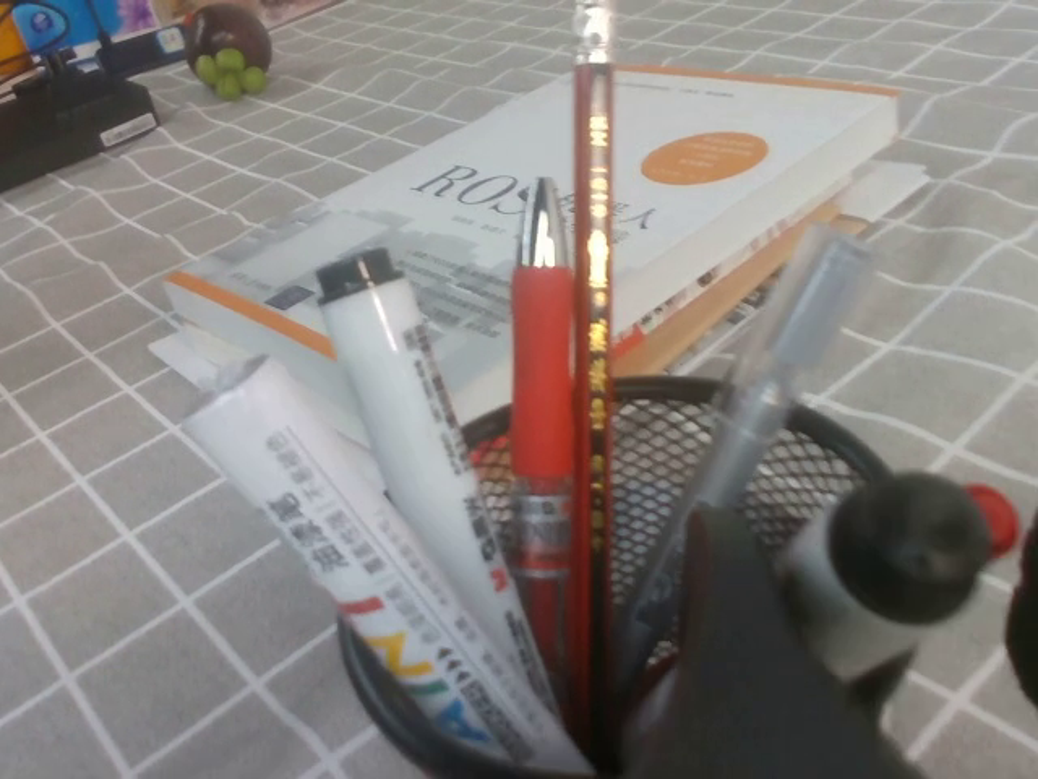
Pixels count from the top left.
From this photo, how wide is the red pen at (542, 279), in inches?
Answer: 0.4 in
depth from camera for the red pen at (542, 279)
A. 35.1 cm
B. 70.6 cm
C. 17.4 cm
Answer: C
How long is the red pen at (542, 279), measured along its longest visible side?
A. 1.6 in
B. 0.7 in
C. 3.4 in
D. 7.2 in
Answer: C
